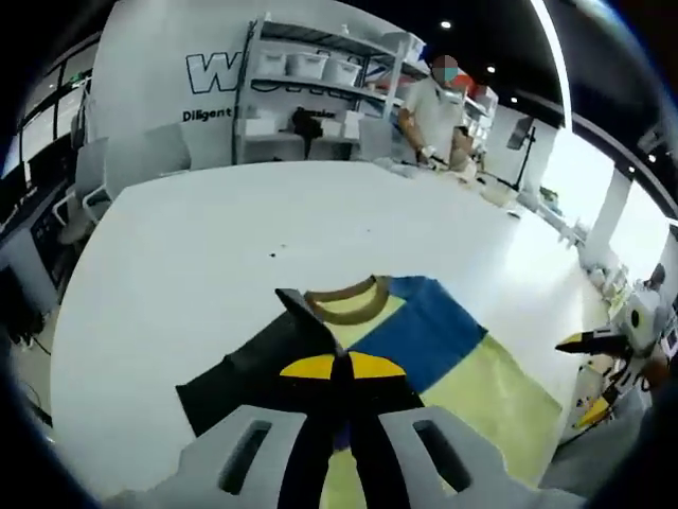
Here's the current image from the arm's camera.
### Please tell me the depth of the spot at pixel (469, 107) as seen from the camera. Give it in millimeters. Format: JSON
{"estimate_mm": 3103}

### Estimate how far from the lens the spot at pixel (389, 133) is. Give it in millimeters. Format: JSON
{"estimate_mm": 2093}

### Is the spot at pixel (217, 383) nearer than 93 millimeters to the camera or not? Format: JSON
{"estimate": false}

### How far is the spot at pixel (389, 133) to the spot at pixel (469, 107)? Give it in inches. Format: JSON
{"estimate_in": 103.7}

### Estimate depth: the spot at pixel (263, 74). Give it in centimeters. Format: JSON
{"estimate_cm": 126.3}

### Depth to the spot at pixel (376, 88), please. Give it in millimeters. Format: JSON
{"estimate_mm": 2033}

